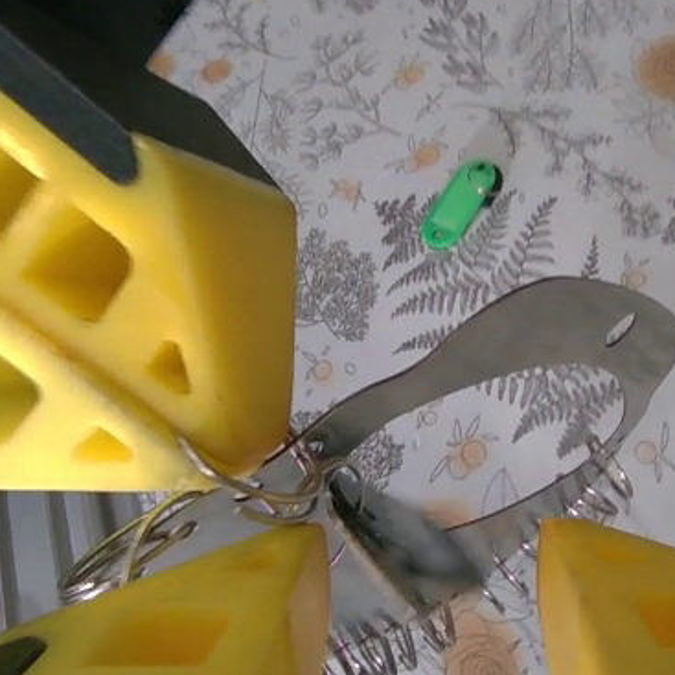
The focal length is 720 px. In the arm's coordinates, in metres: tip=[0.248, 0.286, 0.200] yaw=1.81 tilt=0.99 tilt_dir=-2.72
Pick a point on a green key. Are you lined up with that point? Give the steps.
Green key: at (460, 203)
Spot straight below the gripper: (576, 640)
Error right in the image: about -0.031 m
Error up in the image: about 0.187 m
Image right, in the arm's axes = (cos(yaw), sin(yaw)) = (cos(1.81), sin(1.81)) = (-0.237, 0.972)
Image up, in the arm's axes = (-sin(yaw), cos(yaw)) = (-0.972, -0.237)
Move = error right * image right + error up * image up = -0.031 * (-0.237, 0.972) + 0.187 * (-0.972, -0.237) = (-0.174, -0.074) m
Target = tip + move = (0.248, 0.286) + (-0.174, -0.074) = (0.074, 0.212) m
Length of the move = sqrt((-0.174)^2 + (-0.074)^2) = 0.189 m
Lined up (within 0.02 m)? 0.189 >= 0.02, so no
